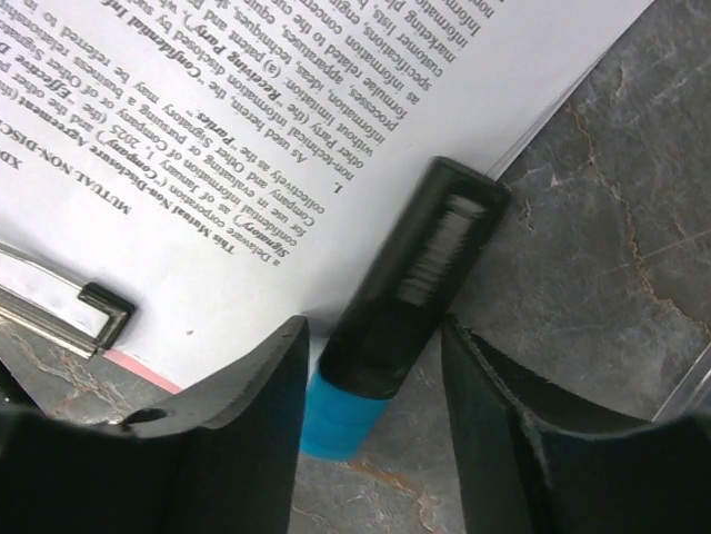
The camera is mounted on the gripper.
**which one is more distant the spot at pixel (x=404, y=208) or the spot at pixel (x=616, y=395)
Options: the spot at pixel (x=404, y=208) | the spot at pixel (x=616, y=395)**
the spot at pixel (x=616, y=395)

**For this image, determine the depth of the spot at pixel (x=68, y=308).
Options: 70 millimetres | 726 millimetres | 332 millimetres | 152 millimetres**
152 millimetres

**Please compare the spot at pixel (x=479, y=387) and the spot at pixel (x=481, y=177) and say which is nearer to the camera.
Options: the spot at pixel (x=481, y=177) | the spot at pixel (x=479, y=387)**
the spot at pixel (x=479, y=387)

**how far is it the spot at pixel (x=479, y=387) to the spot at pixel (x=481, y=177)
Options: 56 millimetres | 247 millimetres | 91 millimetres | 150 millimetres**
56 millimetres

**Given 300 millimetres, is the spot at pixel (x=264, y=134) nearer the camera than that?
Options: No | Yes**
Yes

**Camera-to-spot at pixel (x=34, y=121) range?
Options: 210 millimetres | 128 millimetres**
128 millimetres

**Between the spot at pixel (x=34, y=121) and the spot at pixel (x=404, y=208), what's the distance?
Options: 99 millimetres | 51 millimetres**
99 millimetres

